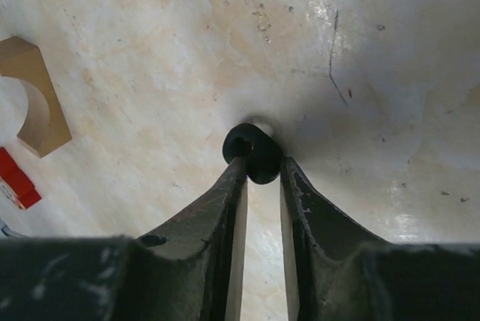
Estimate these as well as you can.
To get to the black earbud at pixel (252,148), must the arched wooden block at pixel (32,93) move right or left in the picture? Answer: Right
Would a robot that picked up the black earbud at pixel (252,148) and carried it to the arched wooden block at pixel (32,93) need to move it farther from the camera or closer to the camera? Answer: Farther
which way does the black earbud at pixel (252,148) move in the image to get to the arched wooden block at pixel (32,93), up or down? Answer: Up
